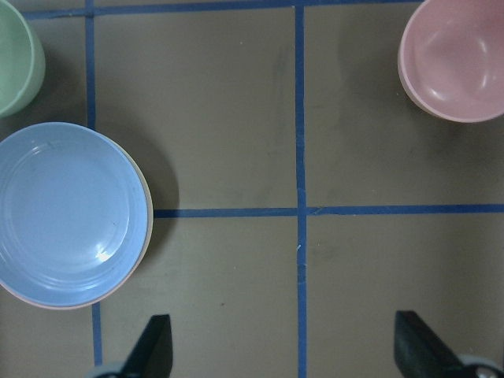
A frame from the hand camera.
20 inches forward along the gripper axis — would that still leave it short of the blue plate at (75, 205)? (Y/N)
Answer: N
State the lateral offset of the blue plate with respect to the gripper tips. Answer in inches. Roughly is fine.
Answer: 9 inches to the left
